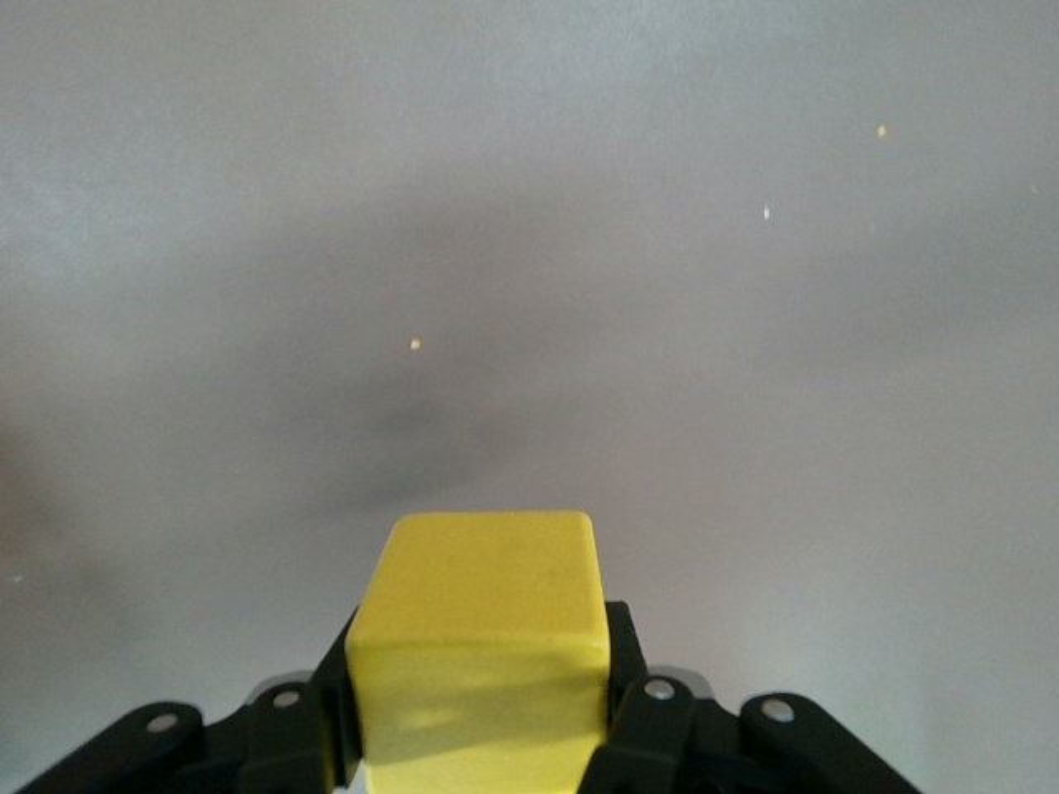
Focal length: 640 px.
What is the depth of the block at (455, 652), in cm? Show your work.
Actual size ~ 4.8 cm
Edges: (346, 652), (608, 652)
Size in the image = 608 - 346 = 262 px
Distance from the camera = focal length * actual size / size in the image = 640 * 4.8 / 262 = 11.7 cm
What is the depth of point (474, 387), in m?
0.342
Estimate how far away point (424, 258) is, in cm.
31.5
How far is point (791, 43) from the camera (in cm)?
27.4
